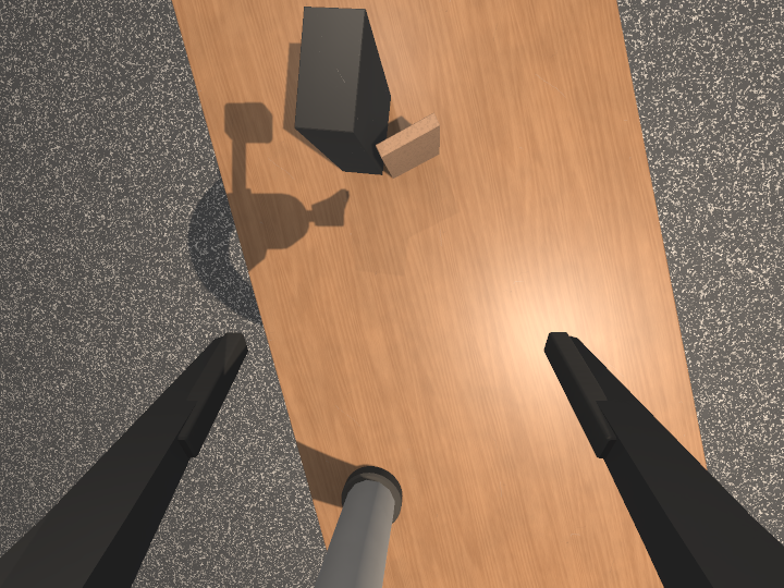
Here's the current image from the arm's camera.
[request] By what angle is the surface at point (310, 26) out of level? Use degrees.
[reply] 0 deg.
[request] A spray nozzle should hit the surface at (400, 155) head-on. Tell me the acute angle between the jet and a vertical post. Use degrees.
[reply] 90 deg.
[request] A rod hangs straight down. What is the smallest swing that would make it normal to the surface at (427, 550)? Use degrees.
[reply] 0 deg.
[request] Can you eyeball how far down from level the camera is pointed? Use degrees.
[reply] 81 deg.
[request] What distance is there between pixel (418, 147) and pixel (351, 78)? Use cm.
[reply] 11.7 cm.
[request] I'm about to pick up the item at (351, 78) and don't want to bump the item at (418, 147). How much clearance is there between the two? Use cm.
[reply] 0.8 cm.
